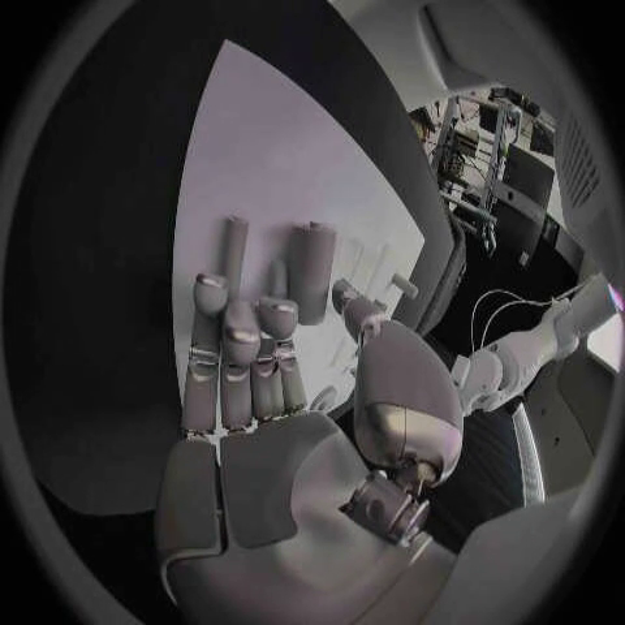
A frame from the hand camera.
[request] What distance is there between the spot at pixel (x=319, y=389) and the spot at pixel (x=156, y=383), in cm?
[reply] about 25.4 centimetres
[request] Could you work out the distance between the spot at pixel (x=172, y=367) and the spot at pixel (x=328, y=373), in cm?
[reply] about 23.6 centimetres
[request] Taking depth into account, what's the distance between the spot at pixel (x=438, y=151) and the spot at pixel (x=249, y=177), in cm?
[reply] about 129.0 centimetres
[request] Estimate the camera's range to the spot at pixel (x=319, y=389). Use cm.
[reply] about 30.6 centimetres
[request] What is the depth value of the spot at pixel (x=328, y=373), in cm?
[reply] about 29.3 centimetres
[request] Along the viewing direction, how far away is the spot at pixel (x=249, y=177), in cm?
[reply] about 9.5 centimetres
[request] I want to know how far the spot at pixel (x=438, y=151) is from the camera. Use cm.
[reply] about 73.3 centimetres
